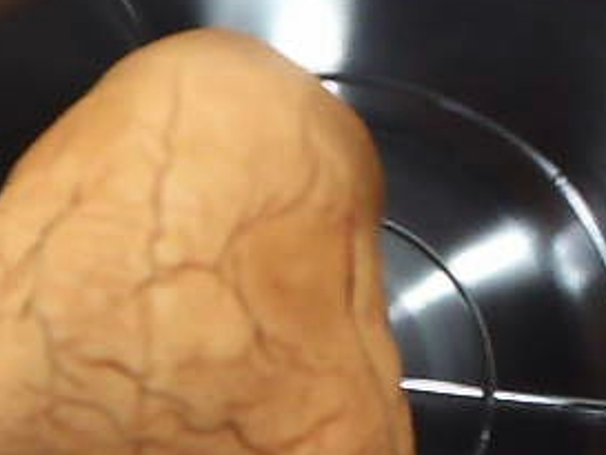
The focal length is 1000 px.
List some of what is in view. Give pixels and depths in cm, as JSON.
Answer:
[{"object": "potato", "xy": [189, 405], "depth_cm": 9.6}]

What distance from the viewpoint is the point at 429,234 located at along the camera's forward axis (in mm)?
192

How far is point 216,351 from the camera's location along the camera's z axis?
0.098 m

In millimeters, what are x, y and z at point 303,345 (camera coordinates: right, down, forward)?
(0, 12, 103)

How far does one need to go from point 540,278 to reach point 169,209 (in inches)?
3.92

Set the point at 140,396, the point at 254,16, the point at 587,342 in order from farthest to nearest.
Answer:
the point at 587,342
the point at 254,16
the point at 140,396

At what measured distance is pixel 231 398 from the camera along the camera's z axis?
0.098 m

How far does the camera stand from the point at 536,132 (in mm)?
172

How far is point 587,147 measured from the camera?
0.550ft

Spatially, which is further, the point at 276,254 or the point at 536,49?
the point at 536,49

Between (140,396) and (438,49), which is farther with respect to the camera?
(438,49)

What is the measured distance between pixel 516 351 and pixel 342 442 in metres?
0.094

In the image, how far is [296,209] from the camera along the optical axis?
10.7cm

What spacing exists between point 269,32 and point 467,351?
73 millimetres

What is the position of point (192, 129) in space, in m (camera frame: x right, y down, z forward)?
(-0.012, -0.010, 0.107)

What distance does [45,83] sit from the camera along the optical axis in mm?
143

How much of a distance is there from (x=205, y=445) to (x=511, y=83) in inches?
3.69

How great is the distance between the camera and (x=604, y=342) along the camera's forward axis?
17.9 cm
